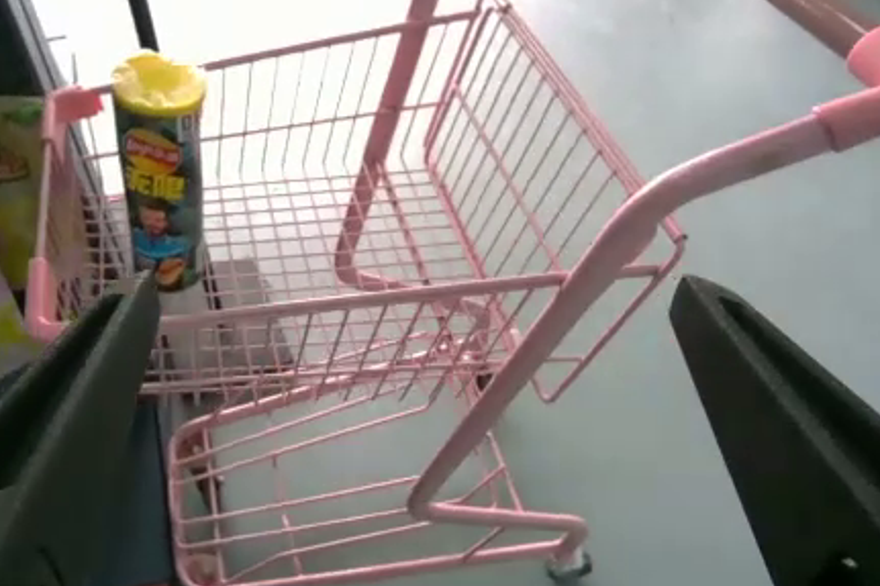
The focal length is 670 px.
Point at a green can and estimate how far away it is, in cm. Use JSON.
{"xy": [160, 166], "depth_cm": 52.2}
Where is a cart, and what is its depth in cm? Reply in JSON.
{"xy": [670, 186], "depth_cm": 40.1}
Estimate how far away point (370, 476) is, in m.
1.182
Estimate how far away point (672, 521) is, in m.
1.180
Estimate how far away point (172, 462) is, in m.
1.041
